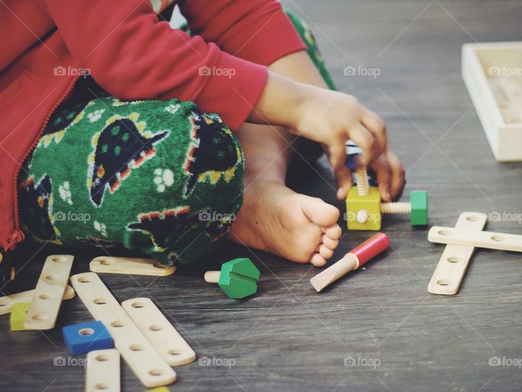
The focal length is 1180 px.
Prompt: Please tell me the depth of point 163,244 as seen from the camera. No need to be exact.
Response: About 109 centimetres

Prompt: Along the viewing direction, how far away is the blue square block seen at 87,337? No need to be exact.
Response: About 102 centimetres

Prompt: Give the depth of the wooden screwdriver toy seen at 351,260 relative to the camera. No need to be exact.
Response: About 112 centimetres

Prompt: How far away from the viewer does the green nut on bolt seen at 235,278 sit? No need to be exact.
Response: About 108 centimetres

